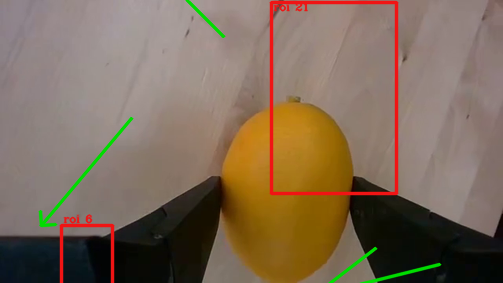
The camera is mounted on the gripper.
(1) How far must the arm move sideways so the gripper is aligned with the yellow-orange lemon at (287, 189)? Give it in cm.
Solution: Right by 0.2 cm.
